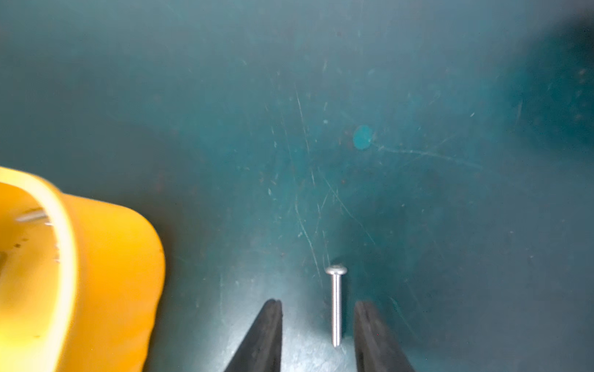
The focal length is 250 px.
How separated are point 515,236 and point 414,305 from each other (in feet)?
0.21

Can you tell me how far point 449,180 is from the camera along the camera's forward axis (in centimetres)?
14.0

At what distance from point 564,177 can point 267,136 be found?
0.569ft

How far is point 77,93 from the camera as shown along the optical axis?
20.7 cm

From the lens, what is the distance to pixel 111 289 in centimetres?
12.0

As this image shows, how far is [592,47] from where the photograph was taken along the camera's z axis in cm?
13.9

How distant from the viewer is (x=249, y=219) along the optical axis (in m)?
0.16

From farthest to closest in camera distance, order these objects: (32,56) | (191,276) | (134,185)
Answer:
(32,56), (134,185), (191,276)

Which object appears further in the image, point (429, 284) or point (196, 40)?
point (196, 40)

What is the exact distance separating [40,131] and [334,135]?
23.7 centimetres

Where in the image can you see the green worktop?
(371, 75)

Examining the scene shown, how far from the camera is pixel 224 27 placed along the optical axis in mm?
193

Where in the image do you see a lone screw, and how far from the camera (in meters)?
[336,304], 0.137 meters

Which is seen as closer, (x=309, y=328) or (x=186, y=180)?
(x=309, y=328)

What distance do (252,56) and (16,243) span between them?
0.21 meters

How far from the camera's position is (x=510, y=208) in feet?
0.43

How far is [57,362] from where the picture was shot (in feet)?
0.33

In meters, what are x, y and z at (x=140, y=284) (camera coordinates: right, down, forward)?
(-0.084, 0.050, 0.138)

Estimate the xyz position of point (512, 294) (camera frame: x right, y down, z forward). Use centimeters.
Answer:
(11.2, 5.2, 12.4)
